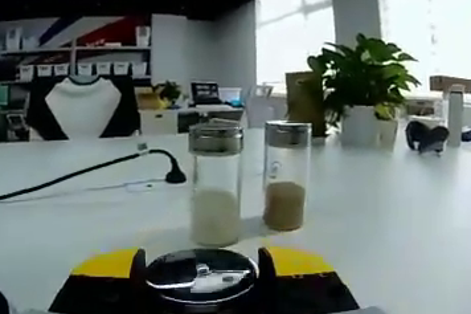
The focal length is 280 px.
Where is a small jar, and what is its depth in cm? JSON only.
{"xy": [285, 139], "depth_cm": 28.8}
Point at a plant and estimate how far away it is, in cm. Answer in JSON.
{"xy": [368, 73], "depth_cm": 73.7}
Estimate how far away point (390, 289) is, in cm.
16.3
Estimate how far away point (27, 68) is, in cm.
425.1
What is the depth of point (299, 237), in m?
0.278
